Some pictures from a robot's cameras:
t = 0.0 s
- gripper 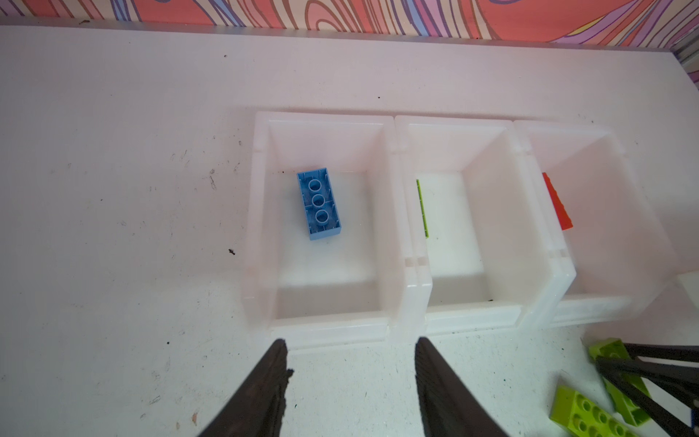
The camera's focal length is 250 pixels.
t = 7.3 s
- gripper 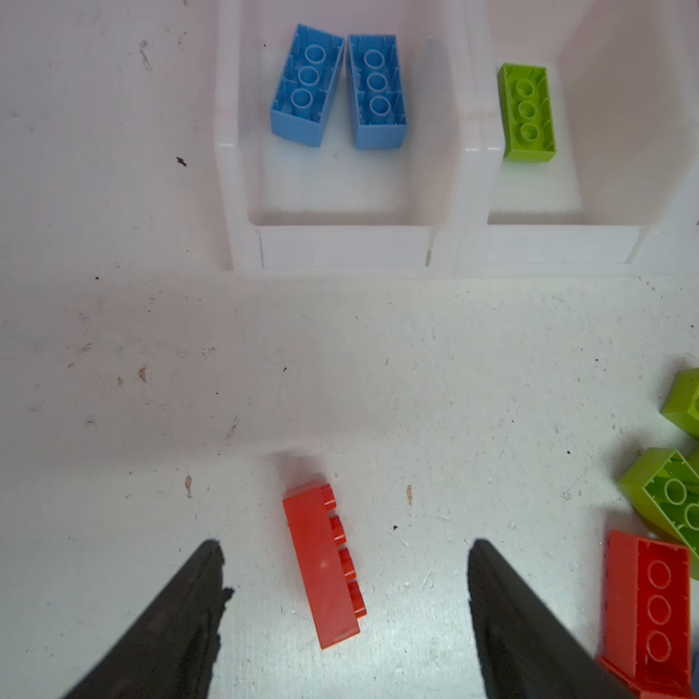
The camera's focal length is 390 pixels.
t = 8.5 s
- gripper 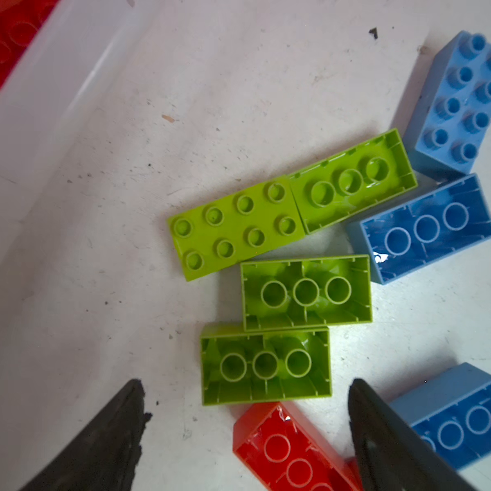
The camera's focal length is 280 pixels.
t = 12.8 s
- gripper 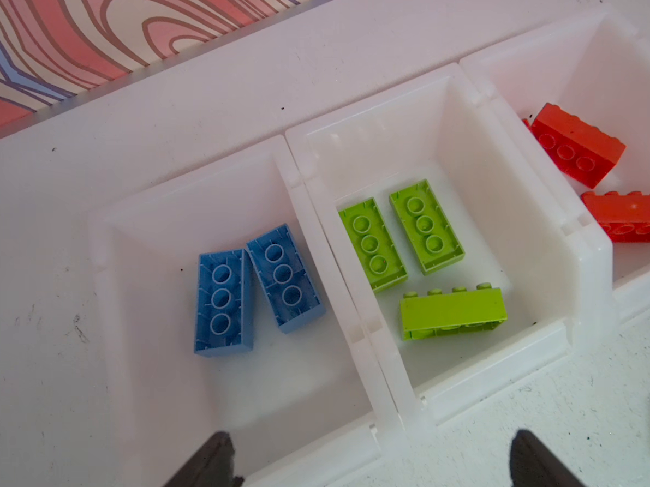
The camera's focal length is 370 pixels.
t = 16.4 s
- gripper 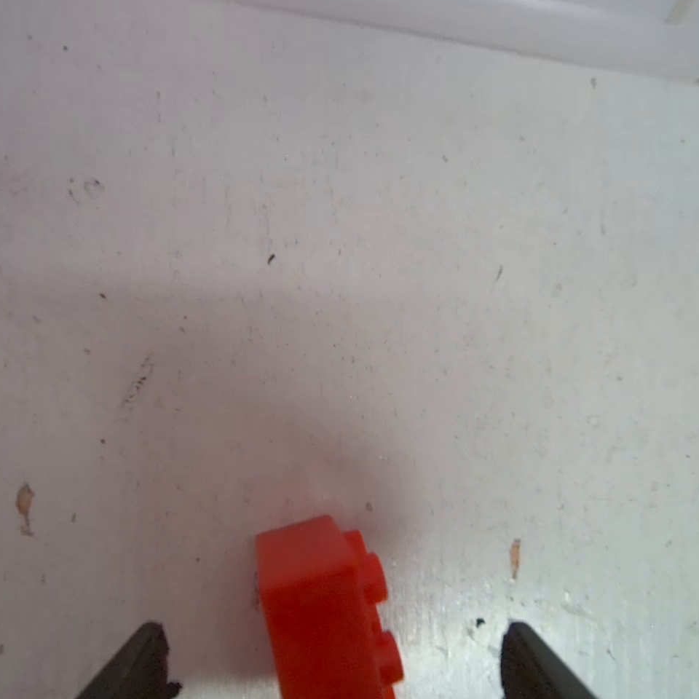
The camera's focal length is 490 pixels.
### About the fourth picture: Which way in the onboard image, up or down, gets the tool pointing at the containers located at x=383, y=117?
up

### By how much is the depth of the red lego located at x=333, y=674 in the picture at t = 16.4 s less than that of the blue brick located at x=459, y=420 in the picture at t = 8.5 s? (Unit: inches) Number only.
1.9

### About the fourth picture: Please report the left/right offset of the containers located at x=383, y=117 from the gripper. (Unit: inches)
right 0.4

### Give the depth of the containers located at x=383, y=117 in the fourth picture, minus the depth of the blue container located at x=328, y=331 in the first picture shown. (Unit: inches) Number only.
1.8

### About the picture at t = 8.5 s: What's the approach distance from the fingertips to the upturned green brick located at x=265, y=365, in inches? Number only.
1.4

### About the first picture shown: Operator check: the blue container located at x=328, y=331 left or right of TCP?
left

